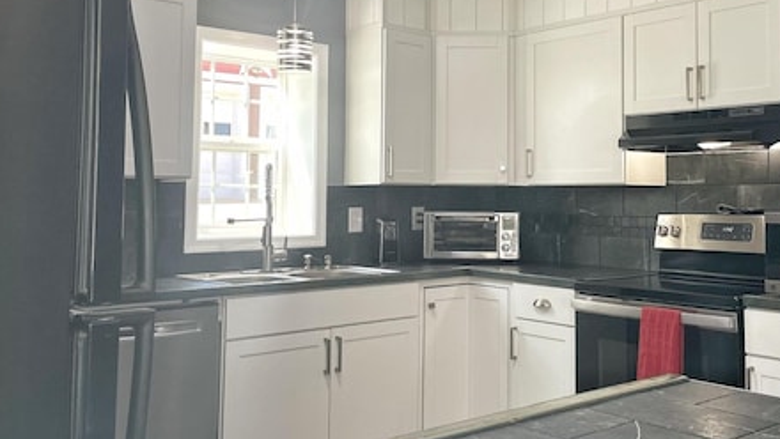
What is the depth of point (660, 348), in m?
3.184
